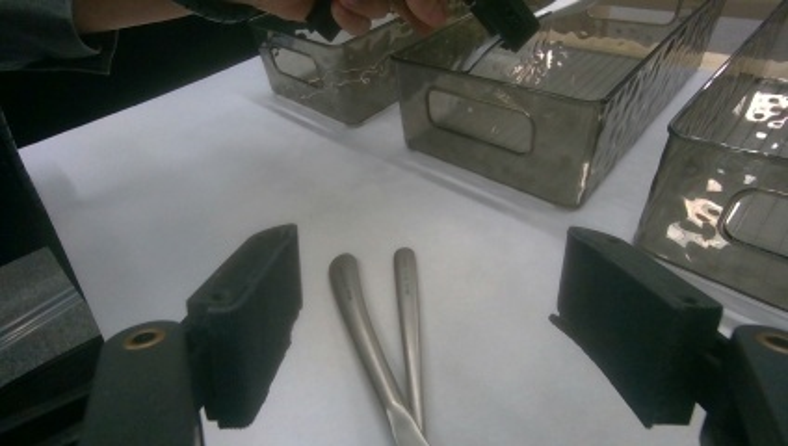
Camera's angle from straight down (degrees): 47°
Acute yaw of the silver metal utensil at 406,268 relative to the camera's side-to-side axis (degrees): 88°
